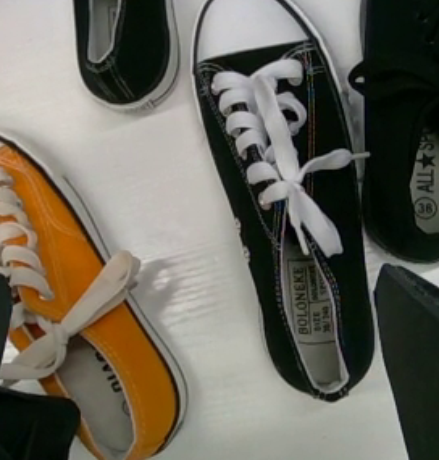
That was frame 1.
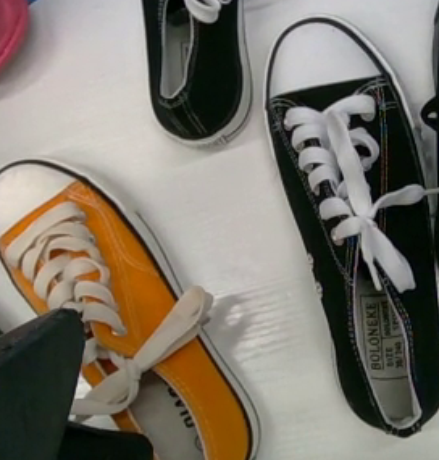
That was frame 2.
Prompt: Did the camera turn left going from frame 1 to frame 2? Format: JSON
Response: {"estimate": "yes"}

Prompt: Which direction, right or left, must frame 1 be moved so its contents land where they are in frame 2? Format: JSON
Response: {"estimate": "right"}

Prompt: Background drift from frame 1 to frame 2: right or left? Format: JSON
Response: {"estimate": "right"}

